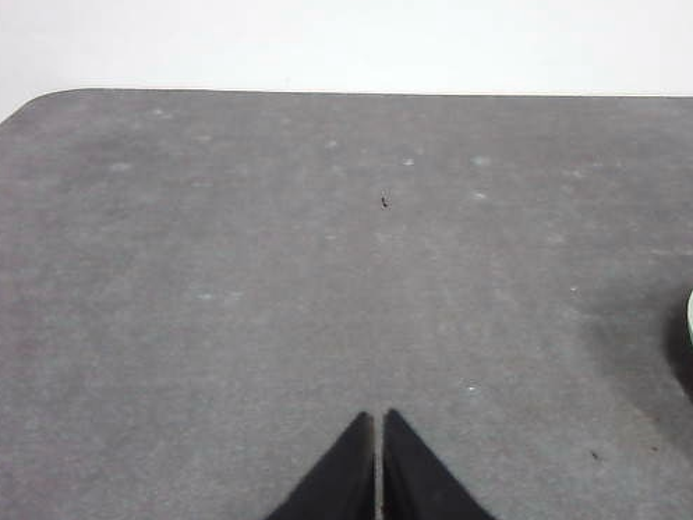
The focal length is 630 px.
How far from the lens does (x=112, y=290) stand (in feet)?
1.216

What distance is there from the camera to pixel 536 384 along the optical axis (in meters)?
0.306

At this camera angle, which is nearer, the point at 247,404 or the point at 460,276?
the point at 247,404

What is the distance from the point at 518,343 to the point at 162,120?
0.424m

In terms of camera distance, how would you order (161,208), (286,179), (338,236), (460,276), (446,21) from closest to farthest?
1. (460,276)
2. (338,236)
3. (161,208)
4. (286,179)
5. (446,21)

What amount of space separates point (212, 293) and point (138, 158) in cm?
21.6

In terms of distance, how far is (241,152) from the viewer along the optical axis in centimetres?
55.3

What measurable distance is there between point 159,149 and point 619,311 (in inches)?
15.35

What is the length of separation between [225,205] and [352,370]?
199 millimetres

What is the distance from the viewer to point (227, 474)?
0.850 feet

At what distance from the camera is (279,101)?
0.677m

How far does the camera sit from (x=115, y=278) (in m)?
0.382

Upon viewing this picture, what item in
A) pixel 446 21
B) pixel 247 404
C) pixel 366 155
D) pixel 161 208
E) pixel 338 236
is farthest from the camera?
pixel 446 21

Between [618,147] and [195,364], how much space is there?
453mm

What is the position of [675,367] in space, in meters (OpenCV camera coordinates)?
(0.170, 0.055, 0.318)

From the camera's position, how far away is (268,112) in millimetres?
646

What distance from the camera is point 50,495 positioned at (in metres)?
0.250

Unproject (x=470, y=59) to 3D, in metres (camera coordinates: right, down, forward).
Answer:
(0.135, -0.218, 0.690)

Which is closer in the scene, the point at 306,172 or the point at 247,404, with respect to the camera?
the point at 247,404

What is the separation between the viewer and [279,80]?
693 mm

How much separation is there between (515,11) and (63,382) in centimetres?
57.2

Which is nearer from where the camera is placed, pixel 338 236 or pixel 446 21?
pixel 338 236

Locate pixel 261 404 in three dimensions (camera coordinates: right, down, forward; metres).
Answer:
(-0.039, 0.067, 0.293)
